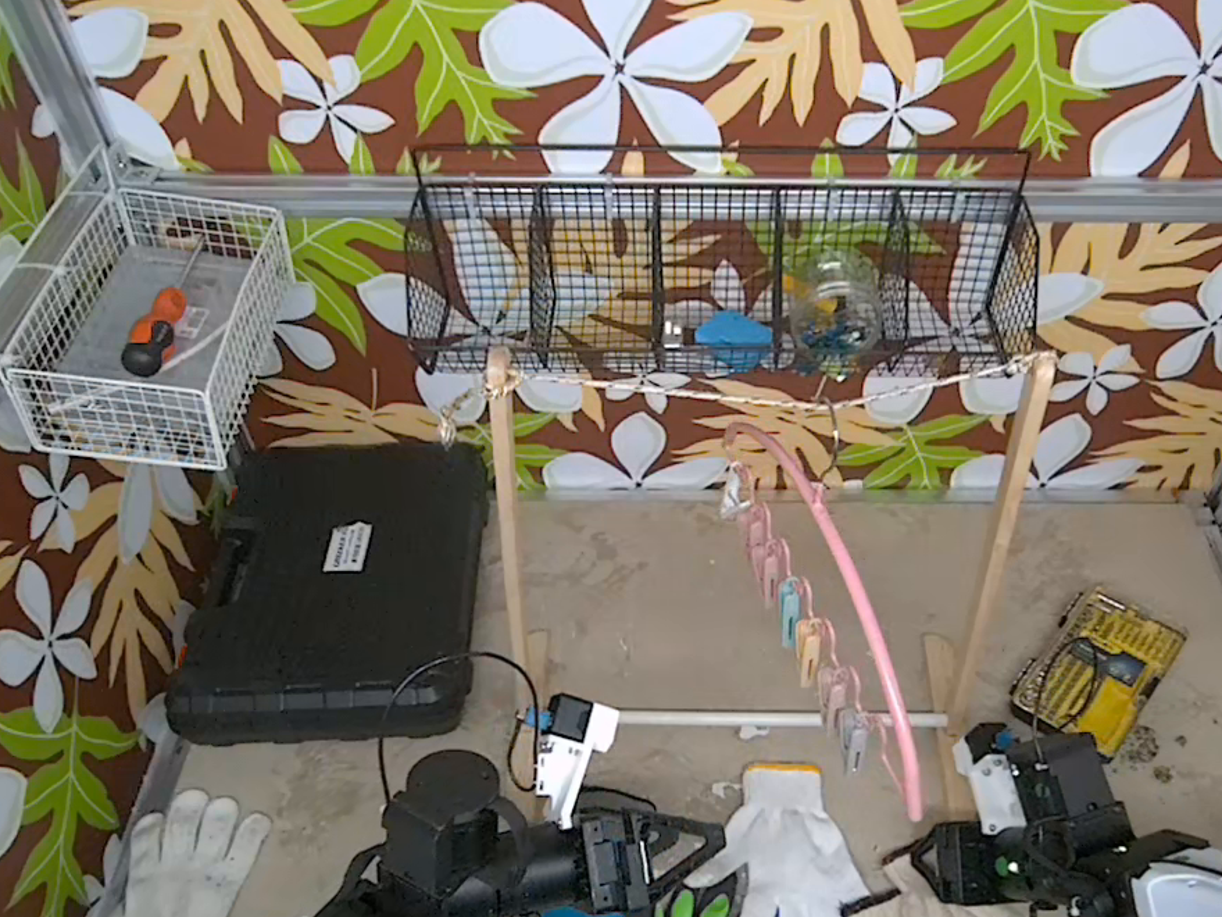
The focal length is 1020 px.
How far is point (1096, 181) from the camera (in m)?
0.957
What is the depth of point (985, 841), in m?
0.838
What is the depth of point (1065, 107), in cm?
90.3
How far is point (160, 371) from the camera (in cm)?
81.8
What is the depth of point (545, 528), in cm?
122.2
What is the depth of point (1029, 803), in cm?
75.8
